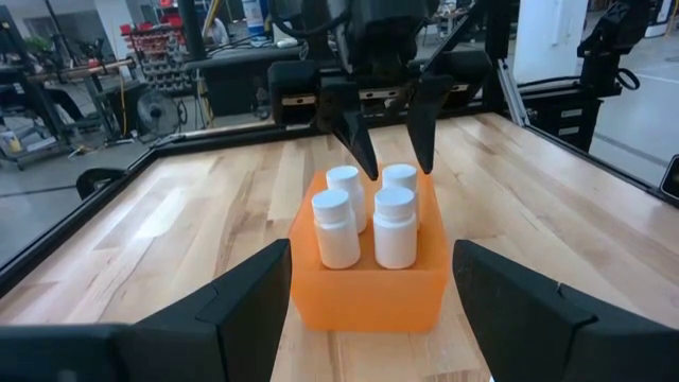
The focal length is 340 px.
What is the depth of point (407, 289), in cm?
24.3
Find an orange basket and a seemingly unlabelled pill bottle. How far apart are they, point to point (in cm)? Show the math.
Orange basket: pixel (364, 297), depth ≈ 25.2 cm
Seemingly unlabelled pill bottle: pixel (395, 223), depth ≈ 29.5 cm
Offset across the image ≈ 5.9 cm
Depth offset = 29.5 − 25.2 = 4.3 cm
Straight-line distance = √(offset across the image² + depth offset²) = √(5.9² + 4.3²) = 7.3 cm
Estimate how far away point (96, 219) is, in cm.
50.0
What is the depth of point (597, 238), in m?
0.33
